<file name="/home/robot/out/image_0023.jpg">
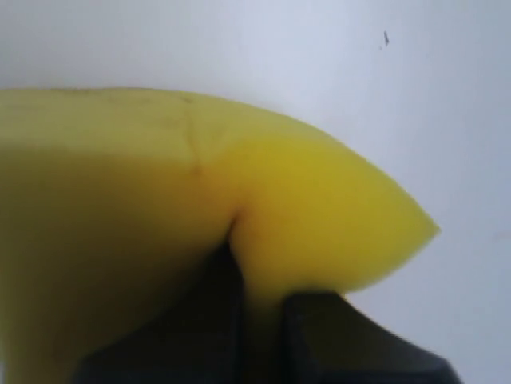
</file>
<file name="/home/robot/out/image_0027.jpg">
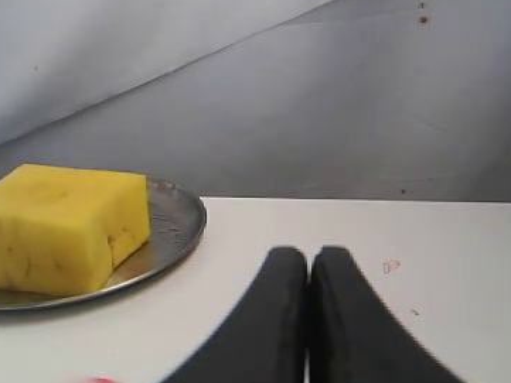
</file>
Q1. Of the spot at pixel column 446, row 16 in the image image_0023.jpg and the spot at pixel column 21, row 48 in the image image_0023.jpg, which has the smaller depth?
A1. spot at pixel column 21, row 48 in the image image_0023.jpg

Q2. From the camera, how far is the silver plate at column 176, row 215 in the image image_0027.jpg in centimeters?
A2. 68.8

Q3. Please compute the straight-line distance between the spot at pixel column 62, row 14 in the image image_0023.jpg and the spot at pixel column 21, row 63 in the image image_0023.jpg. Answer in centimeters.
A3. 2.0

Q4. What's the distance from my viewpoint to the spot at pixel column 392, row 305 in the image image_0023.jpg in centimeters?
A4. 17.8

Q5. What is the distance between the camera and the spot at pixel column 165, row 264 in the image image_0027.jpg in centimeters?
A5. 58.7

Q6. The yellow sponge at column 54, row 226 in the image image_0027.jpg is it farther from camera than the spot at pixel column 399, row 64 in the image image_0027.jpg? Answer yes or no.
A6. no

